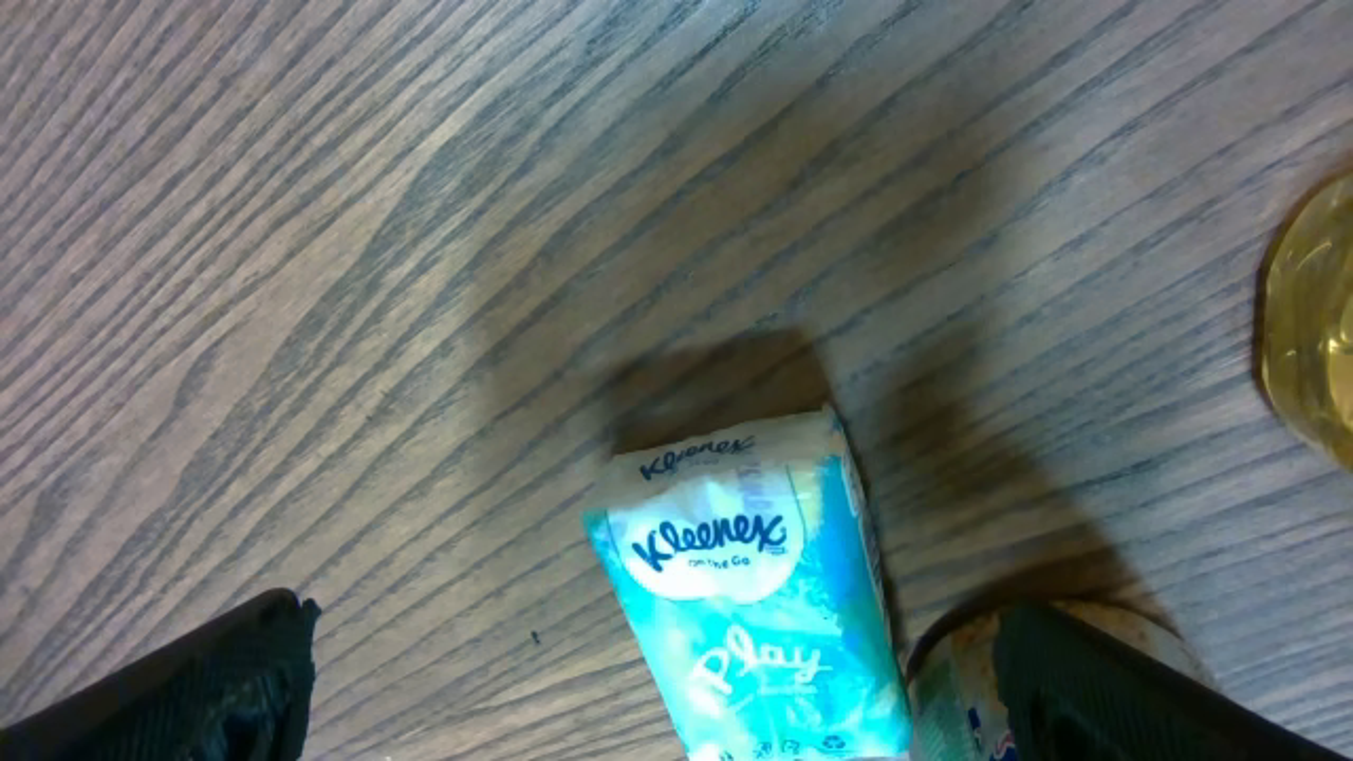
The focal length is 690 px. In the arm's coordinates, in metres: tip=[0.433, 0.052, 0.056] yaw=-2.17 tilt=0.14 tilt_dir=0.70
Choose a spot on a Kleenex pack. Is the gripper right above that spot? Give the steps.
Kleenex pack: pixel (730, 535)
Spot straight below the gripper: (696, 489)
Gap right in the image ≈ 0.006 m
Gap up in the image ≈ -0.008 m
Image right, in the arm's axes = (cos(yaw), sin(yaw)) = (cos(-2.17), sin(-2.17)) = (-0.564, -0.826)
Image up, in the arm's axes = (-sin(yaw), cos(yaw)) = (0.826, -0.564)
Move = gap right × image right + gap up × image up = 0.006 × (-0.564, -0.826) + (-0.008) × (0.826, -0.564) = (-0.010, 0.000) m
New position = tip + move = (0.433, 0.052) + (-0.010, 0.000) = (0.423, 0.052) m
Distance to move = √((-0.010)² + 0.000²) = 0.010 m
Lined up (within 0.02 m)? 0.010 < 0.02, so yes
